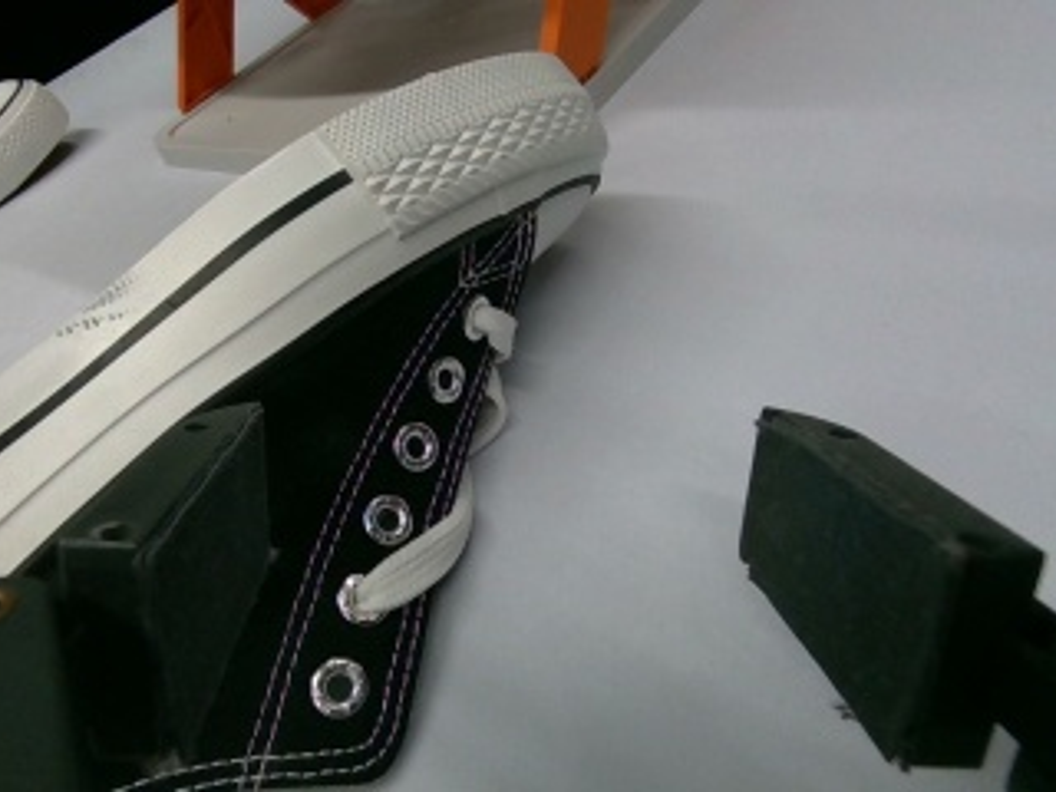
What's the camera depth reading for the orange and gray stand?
38.1 centimeters
